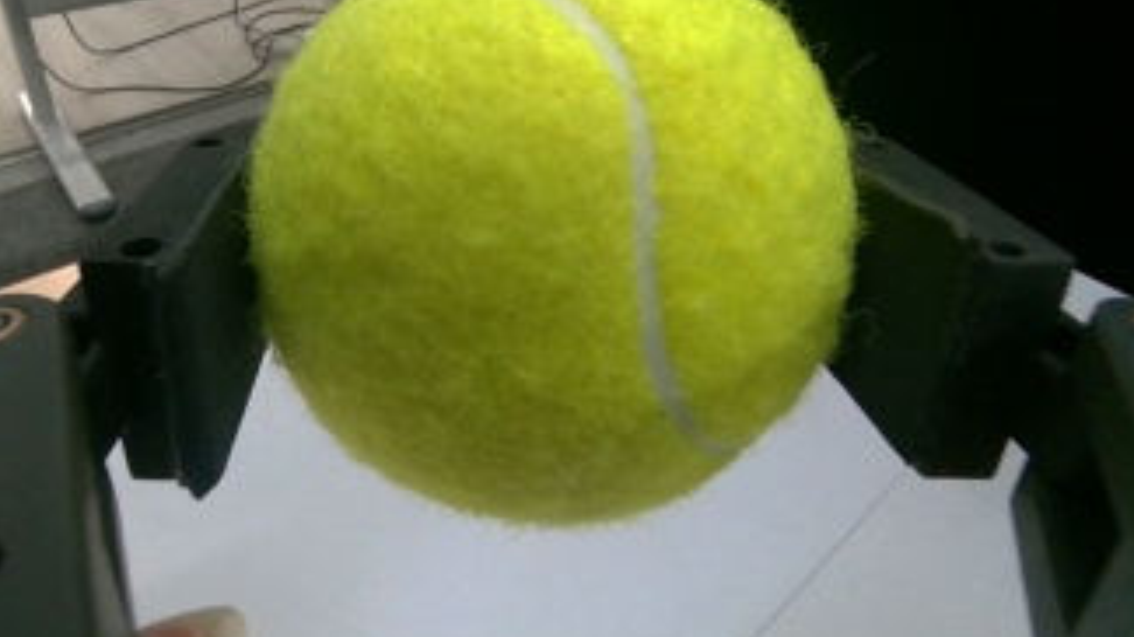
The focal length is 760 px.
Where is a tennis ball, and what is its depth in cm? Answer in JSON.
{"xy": [551, 180], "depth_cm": 7.2}
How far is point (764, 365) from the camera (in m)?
0.081
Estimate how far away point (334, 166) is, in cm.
7.8
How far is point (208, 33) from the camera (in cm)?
218.3
